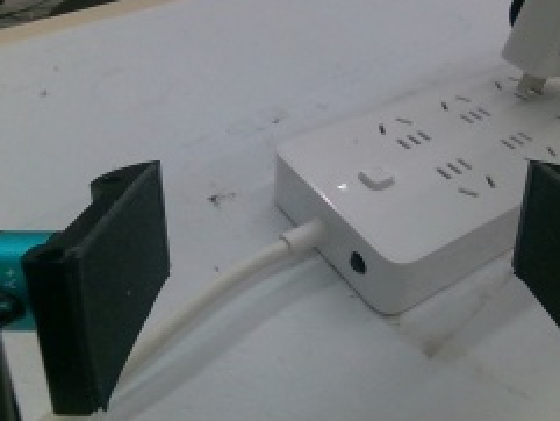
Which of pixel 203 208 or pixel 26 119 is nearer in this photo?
pixel 203 208

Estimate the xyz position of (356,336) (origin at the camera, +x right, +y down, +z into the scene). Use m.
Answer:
(0.028, 0.046, 0.188)

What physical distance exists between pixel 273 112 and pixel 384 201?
0.126 metres

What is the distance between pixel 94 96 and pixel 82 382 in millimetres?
275

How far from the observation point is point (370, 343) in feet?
0.609

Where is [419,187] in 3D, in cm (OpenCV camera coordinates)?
(5.7, -1.0, 20.5)

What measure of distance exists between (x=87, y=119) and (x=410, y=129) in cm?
18.5

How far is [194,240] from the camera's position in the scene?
0.735 feet

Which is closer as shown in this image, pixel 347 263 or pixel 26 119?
pixel 347 263

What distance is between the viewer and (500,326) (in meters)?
0.191

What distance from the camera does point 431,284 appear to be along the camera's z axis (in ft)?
0.636

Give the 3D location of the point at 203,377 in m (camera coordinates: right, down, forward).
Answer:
(-0.026, 0.057, 0.176)

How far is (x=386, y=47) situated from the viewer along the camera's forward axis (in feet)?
1.220

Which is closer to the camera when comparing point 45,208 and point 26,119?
point 45,208

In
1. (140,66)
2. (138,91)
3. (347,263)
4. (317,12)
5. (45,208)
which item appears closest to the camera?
(347,263)

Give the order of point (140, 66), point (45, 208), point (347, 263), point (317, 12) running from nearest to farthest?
point (347, 263) → point (45, 208) → point (140, 66) → point (317, 12)

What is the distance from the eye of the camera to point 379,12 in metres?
0.424

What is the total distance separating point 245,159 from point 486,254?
129 millimetres

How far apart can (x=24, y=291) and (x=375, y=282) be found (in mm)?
133

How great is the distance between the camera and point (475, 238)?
19.3cm

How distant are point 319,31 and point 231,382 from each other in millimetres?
300

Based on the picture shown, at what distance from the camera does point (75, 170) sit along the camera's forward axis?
26.0 cm

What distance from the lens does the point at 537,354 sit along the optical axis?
182 mm
